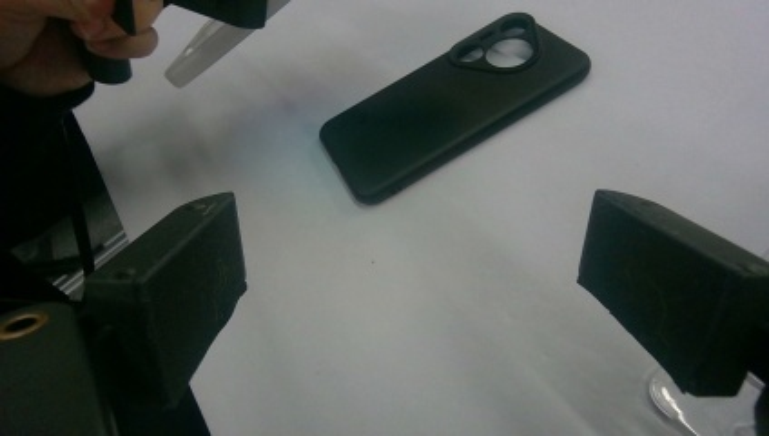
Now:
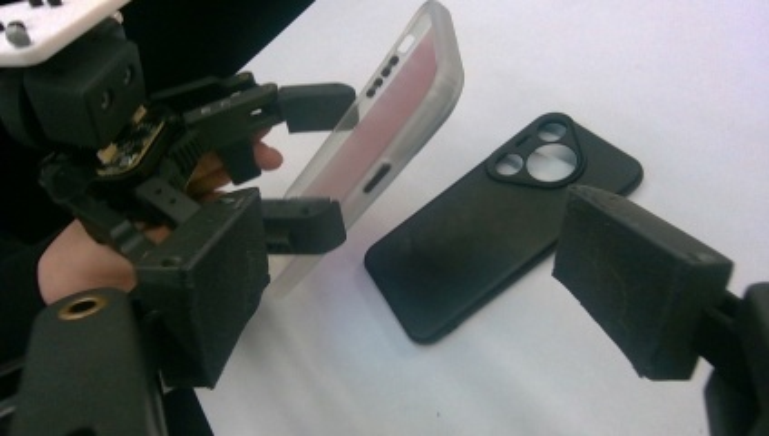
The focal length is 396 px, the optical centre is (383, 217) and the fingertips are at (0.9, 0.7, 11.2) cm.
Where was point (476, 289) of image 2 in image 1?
[424, 152]
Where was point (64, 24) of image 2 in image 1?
out of view
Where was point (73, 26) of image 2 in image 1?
out of view
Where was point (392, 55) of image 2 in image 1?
out of view
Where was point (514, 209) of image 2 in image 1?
[470, 89]
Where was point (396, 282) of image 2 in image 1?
[346, 145]
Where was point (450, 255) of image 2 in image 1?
[404, 124]
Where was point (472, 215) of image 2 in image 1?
[430, 93]
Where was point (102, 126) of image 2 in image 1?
out of view
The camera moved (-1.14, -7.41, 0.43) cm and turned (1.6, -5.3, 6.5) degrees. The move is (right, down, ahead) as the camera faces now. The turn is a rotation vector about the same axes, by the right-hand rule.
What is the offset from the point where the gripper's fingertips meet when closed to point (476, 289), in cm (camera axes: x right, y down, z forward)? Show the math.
Same point in image 1: (424, 152)
Lens distortion: small
Without the rotation = (424, 152) rotated by (-1.6, 5.3, -6.5) degrees = (454, 156)
Parallax in y = 156 - 289 = -133 px
Pixels from centre = 156 - 217 = -61 px
Depth = (focal length * move down - pixels from centre * move ahead) / parallax = (396 * (-7.41) - (-61) * 0.43) / (-133) = (-2934.36 - (-26.23)) / (-133) = -2908.13 / (-133) = 21.9 cm
Right of the camera = (x - centre x) * depth / focal length = (476 - 383) * 21.9 / 396 = 5.1 cm
Down from the camera = (y - centre y) * depth / focal length = (289 - 217) * 21.9 / 396 = 4.0 cm
From the fingertips = (right, down, depth) - fingertips = (5.1, 4.0, 21.9) - (0.9, 0.7, 11.2) = (4.2, 3.3, 10.7) cm
Would closing now pinch that exact spot? no
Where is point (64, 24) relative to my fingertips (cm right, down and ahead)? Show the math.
Same point in image 1: out of view, so can't triangulate
Depth ~ 14.6 cm
Right of the camera ~ -11.9 cm
Down from the camera ~ -7.2 cm
From the fingertips = (right, down, depth) - fingertips = (-11.9, -7.2, 14.6) - (0.9, 0.7, 11.2) = (-12.8, -7.9, 3.4) cm
Would closing now pinch that exact spot? no
